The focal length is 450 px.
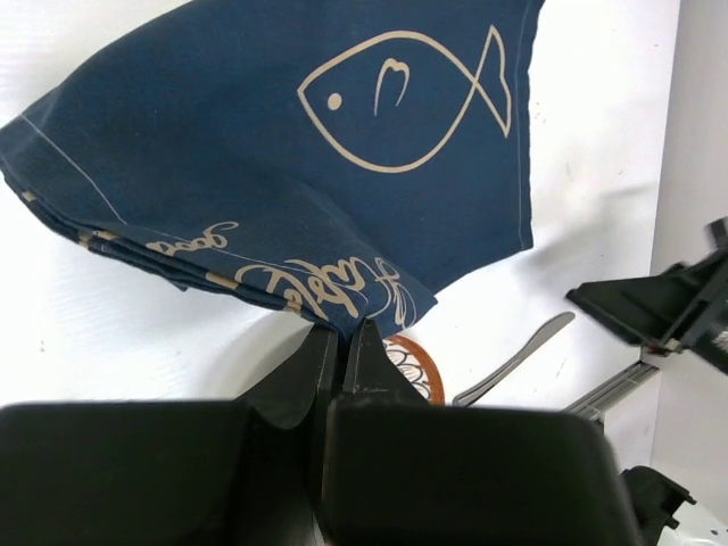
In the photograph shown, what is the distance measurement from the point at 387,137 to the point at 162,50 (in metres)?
0.171

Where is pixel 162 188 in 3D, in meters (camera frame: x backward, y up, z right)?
(-0.251, 0.050, -0.114)

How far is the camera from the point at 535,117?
18.35 inches

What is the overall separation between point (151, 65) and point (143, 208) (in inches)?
3.12

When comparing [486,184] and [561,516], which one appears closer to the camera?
[561,516]

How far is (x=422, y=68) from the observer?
1.182 feet

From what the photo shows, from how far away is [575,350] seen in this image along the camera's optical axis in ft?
2.020

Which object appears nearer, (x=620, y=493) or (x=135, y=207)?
(x=620, y=493)

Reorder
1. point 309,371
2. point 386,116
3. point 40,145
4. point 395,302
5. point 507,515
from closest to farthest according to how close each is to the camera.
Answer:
1. point 507,515
2. point 309,371
3. point 395,302
4. point 40,145
5. point 386,116

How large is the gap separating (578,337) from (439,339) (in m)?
0.271

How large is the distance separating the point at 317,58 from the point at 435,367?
0.993 ft

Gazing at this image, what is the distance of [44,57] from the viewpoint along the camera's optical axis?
23.3 centimetres

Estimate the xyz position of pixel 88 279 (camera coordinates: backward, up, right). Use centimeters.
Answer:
(-26.6, -0.1, -16.6)

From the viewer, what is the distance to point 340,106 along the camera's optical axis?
323mm

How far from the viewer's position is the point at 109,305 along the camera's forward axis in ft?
0.904

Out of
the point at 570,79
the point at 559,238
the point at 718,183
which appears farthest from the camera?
the point at 718,183

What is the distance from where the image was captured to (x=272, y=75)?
286mm

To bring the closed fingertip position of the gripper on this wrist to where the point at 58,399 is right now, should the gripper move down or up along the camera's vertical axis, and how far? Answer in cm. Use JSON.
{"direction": "down", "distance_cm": 5.8}

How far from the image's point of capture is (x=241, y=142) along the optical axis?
0.285 meters

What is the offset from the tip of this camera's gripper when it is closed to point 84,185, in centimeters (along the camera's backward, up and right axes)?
(-7.2, 6.2, -13.4)

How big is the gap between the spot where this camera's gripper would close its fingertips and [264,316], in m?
0.202

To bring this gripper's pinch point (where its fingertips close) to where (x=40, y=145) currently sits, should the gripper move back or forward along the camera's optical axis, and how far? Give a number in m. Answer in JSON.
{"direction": "forward", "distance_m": 0.067}

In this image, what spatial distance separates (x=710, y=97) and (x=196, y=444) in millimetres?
829

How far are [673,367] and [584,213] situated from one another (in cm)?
40.9

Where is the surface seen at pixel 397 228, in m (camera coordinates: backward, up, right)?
(-0.381, 0.042, 0.029)

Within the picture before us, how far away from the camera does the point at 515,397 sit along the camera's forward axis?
55.7cm

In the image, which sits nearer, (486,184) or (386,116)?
(386,116)
